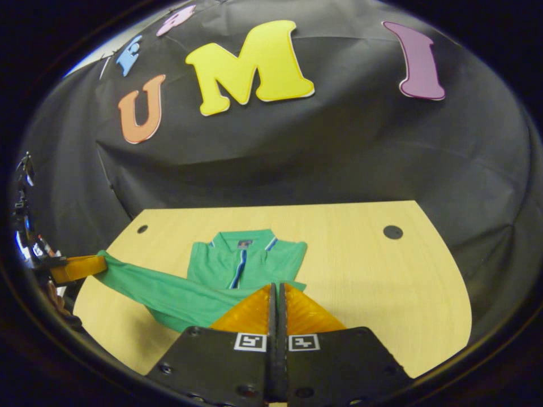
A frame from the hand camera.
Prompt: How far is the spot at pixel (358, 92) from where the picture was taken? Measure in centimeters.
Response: Maybe 31.1cm.

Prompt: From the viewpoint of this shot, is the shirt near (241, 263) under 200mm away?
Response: no

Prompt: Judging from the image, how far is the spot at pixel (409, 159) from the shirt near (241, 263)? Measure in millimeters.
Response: approx 529mm

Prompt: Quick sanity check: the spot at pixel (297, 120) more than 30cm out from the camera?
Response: yes

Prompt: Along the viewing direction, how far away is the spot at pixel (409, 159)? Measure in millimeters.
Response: I'd say 379mm.

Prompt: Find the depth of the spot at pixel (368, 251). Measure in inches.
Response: 13.6in.

